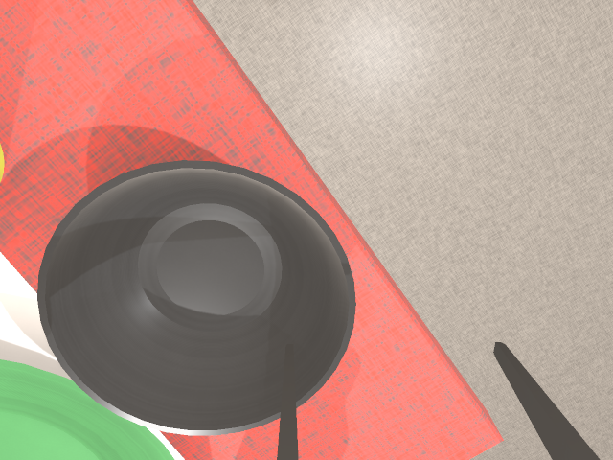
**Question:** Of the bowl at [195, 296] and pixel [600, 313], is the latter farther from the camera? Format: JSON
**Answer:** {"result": true}

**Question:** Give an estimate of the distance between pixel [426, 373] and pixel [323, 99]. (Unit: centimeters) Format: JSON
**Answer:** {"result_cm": 94.7}

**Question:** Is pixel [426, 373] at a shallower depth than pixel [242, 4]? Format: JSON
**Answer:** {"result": true}

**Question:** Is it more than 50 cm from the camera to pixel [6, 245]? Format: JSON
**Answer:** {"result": false}

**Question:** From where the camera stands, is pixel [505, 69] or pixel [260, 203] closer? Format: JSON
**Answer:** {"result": "pixel [260, 203]"}

